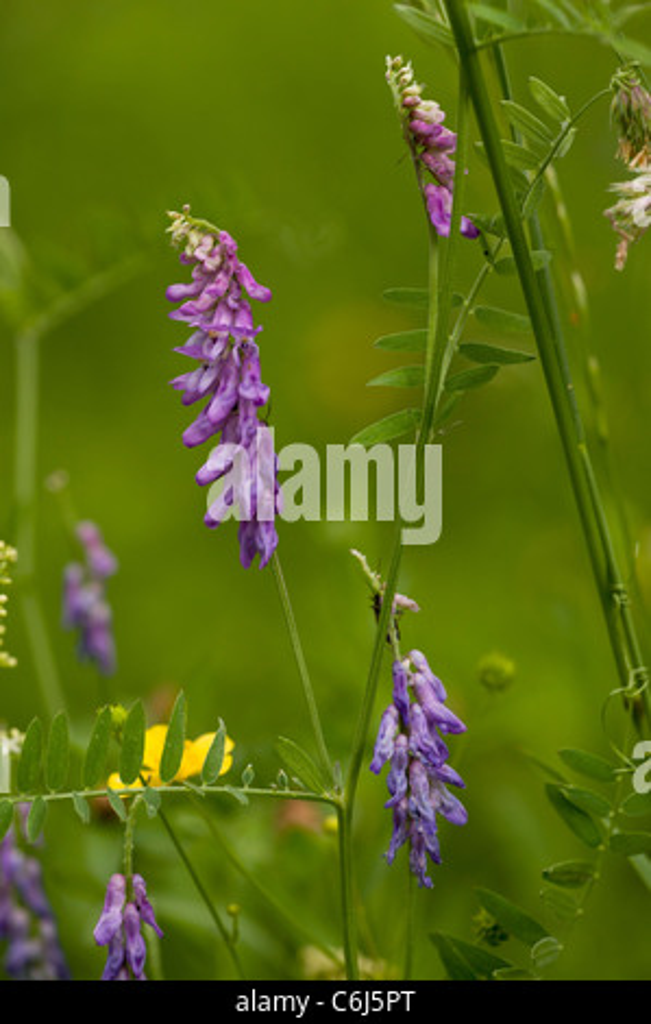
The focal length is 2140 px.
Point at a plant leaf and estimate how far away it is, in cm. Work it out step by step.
Location: (173, 741)
Edges: (166, 783), (181, 691)
Size in the image = √((181 - 166)² + (783 - 691)²) = 93 px
Real size ≈ 1.4 cm
Depth = focal length · real size / size in the image = 2140 · 1.4 / 93 = 32.2 cm
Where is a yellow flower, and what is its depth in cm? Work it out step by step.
Location: (186, 763)
Edges: (109, 776), (234, 744)
Size in the image = √((234 - 109)² + (776 - 744)²) = 129 px
Real size ≈ 2.1 cm
Depth = focal length · real size / size in the image = 2140 · 2.1 / 129 = 34.8 cm
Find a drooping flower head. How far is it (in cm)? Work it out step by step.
Location: (225, 382)
Edges: (186, 208), (260, 565)
Size in the image = √((260 - 186)² + (565 - 208)²) = 365 px
Real size ≈ 5.1 cm
Depth = focal length · real size / size in the image = 2140 · 5.1 / 365 = 29.9 cm
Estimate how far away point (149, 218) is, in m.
0.464
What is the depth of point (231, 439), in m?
0.306
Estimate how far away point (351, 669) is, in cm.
47.1
